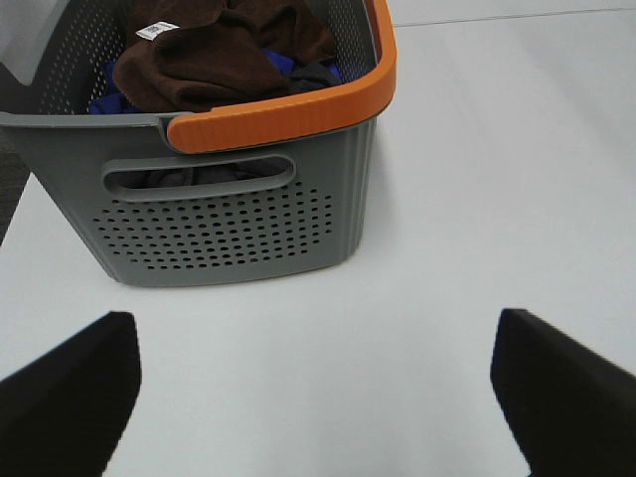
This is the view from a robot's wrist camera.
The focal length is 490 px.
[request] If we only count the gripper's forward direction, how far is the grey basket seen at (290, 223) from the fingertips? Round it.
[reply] Projected onto the approach axis, the distance from the fingertips to the grey basket seen at (290, 223) comes to 24 centimetres.
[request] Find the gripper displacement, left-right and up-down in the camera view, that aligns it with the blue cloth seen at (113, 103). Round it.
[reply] The in-plane displacement between the gripper axis and the blue cloth seen at (113, 103) amounts to 18 centimetres left and 1 centimetre up.
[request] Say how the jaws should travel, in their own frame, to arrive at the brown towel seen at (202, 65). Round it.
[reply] For the jaws to reach the brown towel seen at (202, 65), they need to travel 9 centimetres left, 4 centimetres up and 33 centimetres forward.
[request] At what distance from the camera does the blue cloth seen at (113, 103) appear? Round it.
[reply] Measured from the camera, the blue cloth seen at (113, 103) is 45 centimetres away.
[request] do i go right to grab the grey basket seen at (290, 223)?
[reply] no
